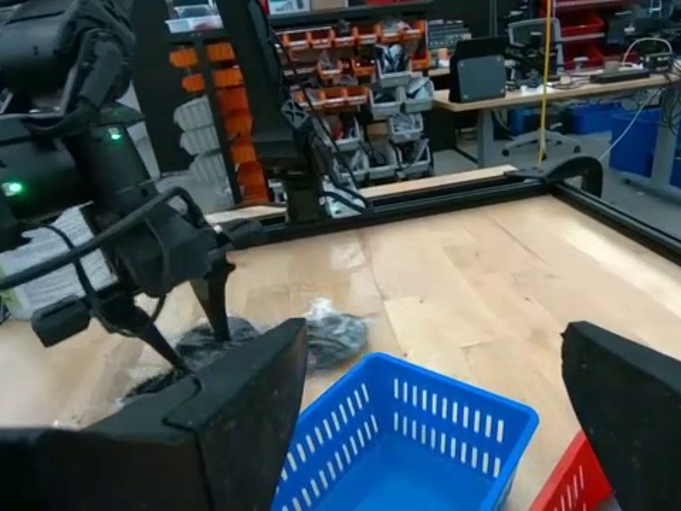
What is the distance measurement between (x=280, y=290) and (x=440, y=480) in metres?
0.303

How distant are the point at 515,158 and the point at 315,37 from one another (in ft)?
6.545

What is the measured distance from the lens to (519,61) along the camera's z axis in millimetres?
2397

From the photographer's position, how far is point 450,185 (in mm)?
734

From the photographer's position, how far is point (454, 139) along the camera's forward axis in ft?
11.329

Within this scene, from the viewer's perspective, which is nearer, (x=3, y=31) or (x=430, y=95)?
(x=3, y=31)

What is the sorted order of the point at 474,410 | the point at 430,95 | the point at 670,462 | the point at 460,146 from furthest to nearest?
the point at 460,146
the point at 430,95
the point at 474,410
the point at 670,462

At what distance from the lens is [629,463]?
0.075 metres

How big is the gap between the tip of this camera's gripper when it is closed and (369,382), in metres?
0.194

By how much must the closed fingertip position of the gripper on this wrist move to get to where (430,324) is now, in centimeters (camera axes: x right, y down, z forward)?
(6.3, 4.5, 31.2)

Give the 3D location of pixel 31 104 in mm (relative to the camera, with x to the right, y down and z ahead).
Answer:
(-209, -103, 334)

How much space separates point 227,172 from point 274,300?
2250 millimetres

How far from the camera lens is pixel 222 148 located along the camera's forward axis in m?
2.553

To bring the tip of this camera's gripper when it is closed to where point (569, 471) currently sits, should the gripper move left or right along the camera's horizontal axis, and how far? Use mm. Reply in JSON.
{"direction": "right", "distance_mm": 85}

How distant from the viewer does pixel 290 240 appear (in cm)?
66.3

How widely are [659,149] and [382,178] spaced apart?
1.854 meters

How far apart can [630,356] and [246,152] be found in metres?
2.583

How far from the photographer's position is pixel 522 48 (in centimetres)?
240.9

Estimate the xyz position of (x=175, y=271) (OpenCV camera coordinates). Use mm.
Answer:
(-111, 11, 324)

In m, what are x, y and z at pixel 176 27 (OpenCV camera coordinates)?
(-0.807, -1.133, 2.366)

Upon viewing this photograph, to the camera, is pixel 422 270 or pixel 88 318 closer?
pixel 88 318

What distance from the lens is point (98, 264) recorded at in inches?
21.98

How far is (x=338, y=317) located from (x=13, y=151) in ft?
0.883

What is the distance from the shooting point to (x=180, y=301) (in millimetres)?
536

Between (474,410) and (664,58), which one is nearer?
(474,410)

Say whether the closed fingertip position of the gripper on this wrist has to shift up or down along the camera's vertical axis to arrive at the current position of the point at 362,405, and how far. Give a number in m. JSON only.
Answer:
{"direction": "down", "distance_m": 0.075}

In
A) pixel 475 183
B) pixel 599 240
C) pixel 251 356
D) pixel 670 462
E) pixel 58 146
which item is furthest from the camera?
pixel 475 183
